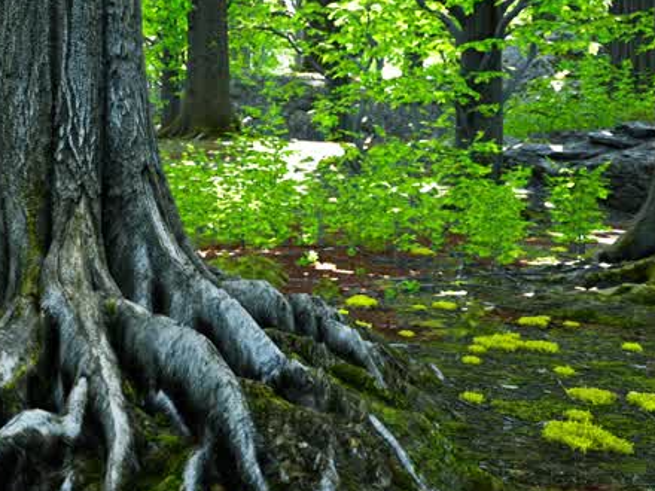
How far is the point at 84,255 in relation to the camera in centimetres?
329

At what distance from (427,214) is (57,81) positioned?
7.06 meters

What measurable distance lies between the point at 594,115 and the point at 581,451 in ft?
70.6

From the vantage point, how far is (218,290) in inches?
140

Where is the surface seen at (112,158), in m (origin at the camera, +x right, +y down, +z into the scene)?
(-1.14, -0.45, 3.52)

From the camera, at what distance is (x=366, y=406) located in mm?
3352

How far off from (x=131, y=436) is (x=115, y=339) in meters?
0.57

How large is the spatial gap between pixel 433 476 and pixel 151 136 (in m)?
2.05

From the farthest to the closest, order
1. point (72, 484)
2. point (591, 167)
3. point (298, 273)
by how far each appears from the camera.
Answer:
point (591, 167)
point (298, 273)
point (72, 484)

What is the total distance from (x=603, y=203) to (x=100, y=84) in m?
17.3

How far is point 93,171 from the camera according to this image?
3.41 meters

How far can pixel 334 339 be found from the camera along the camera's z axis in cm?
404

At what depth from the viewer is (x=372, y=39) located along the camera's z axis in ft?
54.8

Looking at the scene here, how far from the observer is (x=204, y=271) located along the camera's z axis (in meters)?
3.74

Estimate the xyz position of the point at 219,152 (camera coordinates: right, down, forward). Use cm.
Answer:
(-237, -198, 1481)

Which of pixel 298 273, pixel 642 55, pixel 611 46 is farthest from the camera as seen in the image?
pixel 611 46

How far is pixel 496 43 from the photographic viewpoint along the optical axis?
1493cm

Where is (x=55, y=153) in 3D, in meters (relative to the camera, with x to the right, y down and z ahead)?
(-1.38, -0.46, 3.32)

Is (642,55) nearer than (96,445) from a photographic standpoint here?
No

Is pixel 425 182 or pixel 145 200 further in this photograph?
pixel 425 182

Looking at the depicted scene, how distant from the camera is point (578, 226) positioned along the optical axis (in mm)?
10004

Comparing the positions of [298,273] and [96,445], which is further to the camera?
[298,273]

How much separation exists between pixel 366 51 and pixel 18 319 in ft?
44.0
